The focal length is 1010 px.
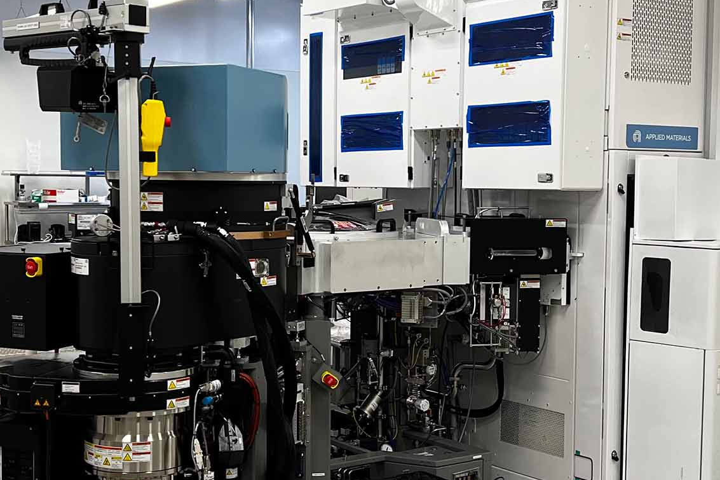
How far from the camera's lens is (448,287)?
180 inches

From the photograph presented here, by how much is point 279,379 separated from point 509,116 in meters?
1.69

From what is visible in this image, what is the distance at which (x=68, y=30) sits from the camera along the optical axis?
10.4ft

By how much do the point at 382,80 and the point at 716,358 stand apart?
213 cm

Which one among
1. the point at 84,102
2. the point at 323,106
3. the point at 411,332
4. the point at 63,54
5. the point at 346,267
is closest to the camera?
the point at 84,102

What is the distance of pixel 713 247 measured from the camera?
4241 millimetres

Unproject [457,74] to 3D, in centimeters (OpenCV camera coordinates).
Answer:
(46, -78, 479)

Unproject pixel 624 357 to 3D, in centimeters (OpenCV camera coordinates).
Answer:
(119, 53, 456)

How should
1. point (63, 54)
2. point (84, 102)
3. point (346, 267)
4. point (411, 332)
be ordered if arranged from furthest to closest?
1. point (63, 54)
2. point (411, 332)
3. point (346, 267)
4. point (84, 102)

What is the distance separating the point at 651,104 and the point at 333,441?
6.82 feet

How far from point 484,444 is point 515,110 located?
5.78 ft

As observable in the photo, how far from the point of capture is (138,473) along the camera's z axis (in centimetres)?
328

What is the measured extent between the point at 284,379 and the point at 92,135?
1.11 m

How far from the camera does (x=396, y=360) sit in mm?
4665

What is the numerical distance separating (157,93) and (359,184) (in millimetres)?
2066

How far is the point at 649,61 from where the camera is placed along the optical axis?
4.52 m

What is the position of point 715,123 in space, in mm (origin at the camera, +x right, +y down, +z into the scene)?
(1634, -534, 4698)

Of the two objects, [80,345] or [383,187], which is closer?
[80,345]

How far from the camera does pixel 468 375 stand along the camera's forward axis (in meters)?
5.24

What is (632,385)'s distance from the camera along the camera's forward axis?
4.49 meters

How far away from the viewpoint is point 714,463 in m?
4.22

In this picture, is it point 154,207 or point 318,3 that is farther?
point 318,3

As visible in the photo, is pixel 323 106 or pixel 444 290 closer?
pixel 444 290
